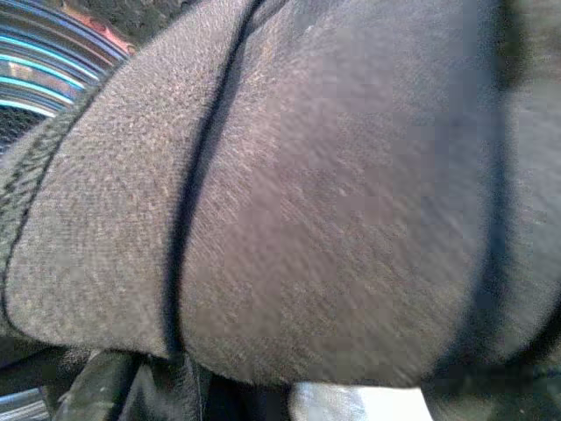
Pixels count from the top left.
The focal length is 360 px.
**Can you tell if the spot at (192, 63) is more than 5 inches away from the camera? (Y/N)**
N

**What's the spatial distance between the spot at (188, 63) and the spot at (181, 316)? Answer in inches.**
Approximately 1.7 inches.

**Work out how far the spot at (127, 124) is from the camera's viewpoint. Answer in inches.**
Maybe 2.4 inches.

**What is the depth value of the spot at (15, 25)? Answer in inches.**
That's 17.8 inches.

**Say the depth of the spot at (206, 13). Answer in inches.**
Looks like 2.8 inches.

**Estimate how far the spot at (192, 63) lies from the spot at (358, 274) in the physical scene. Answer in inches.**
It comes to 1.8 inches.

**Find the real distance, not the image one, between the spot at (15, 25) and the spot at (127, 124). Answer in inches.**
About 21.5 inches apart.

